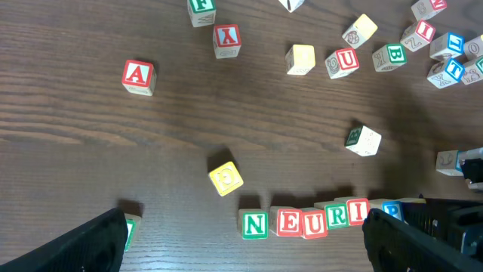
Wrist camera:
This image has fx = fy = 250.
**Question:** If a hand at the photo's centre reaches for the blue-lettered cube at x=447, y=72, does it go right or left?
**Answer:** Right

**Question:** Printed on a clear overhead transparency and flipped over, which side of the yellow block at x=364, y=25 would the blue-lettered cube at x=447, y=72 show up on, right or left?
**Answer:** Left

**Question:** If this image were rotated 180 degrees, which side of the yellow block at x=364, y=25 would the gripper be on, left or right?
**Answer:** Right

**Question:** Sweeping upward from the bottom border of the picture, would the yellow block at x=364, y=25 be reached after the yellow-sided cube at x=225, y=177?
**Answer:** Yes

